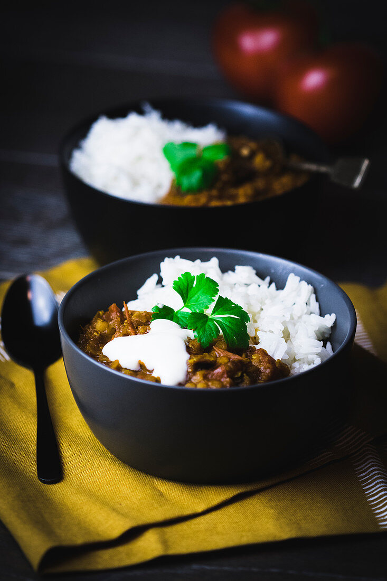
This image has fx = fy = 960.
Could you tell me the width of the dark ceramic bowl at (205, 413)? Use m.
0.124 meters

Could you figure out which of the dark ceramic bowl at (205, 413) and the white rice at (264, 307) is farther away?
the white rice

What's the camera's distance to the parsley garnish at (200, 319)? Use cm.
45.0 centimeters

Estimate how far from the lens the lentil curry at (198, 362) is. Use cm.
43.1 centimeters

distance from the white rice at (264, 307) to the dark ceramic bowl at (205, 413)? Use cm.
9.1 centimeters

